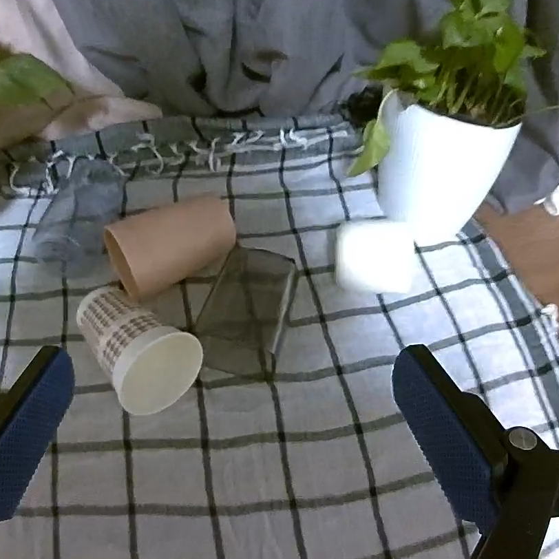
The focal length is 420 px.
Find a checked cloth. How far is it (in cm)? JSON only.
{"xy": [226, 482], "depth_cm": 26.8}
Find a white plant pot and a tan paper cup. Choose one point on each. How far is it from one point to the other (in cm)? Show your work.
White plant pot: pixel (446, 166), depth ≈ 34.0 cm
Tan paper cup: pixel (172, 245), depth ≈ 36.1 cm
Gap across the image ≈ 25.2 cm
Depth gap = 36.1 - 34.0 = 2.1 cm
Distance = sqrt(gap across the image^2 + depth gap^2) = sqrt(25.2^2 + 2.1^2) = 25.3 cm
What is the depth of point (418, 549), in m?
0.215
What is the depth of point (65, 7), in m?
0.445
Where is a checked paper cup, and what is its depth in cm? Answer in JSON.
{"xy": [138, 352], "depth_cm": 27.4}
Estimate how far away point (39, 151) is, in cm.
50.2
